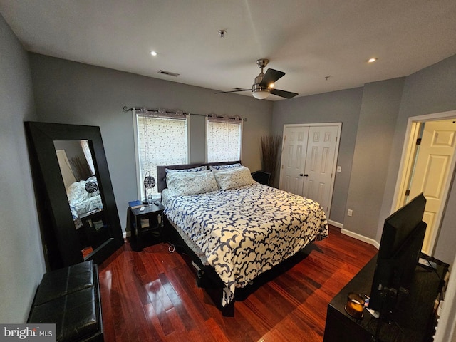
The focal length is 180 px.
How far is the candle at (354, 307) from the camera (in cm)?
103.7
